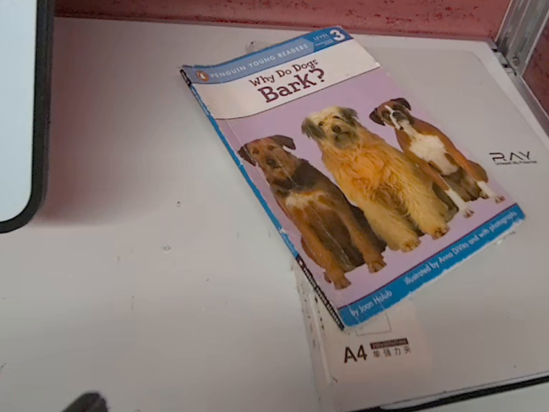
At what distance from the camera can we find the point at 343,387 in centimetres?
25.0

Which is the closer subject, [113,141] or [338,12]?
[113,141]

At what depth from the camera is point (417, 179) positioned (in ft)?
1.070

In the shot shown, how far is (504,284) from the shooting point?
0.295 meters

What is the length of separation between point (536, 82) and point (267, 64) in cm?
34.0

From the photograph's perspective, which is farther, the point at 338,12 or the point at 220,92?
the point at 338,12

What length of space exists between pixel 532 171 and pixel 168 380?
29.7cm

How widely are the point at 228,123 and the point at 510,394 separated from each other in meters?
0.236

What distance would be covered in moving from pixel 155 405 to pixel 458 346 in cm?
16.0

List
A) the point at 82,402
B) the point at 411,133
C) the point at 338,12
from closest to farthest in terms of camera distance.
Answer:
1. the point at 82,402
2. the point at 411,133
3. the point at 338,12

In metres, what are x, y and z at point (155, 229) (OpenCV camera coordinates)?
(-0.073, 0.011, 0.325)

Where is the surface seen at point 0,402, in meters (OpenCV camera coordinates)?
(-0.126, 0.083, 0.261)

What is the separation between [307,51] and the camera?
40.3 cm

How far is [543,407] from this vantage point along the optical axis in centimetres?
26.4

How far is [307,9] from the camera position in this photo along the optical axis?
1.686 ft

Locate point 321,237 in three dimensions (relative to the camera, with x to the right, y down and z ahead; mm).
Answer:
(30, 16, 296)

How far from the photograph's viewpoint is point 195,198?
1.123 feet

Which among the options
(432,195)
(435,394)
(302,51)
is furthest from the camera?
(302,51)

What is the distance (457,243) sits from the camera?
0.296 m

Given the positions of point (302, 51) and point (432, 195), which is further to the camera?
point (302, 51)

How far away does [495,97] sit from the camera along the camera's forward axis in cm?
43.0

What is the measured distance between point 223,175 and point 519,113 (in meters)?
0.277

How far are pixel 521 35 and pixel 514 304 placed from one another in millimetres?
361
